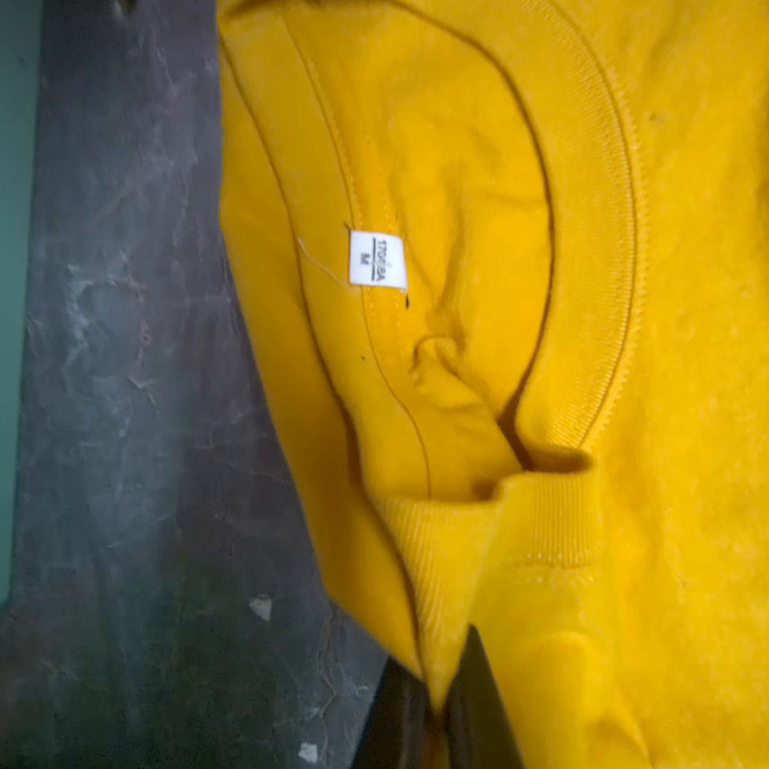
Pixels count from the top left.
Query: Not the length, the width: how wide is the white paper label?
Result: 1.5 cm
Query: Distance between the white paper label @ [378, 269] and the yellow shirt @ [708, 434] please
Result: 9.3 cm
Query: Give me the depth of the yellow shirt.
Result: 11.6 cm
